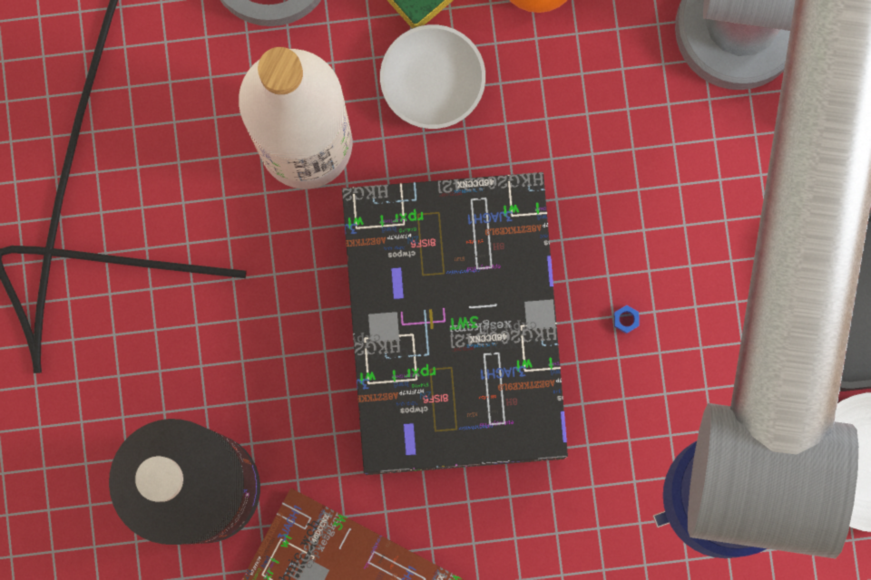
the bowl at (433, 76) depth value: 1.9 metres.
sensor-to-point (239, 430) distance: 1.9 metres.
distance between the bottle at (297, 117) and the nut at (631, 313): 0.4 metres.
spatial distance point (794, 519) to point (450, 212): 0.6 metres.
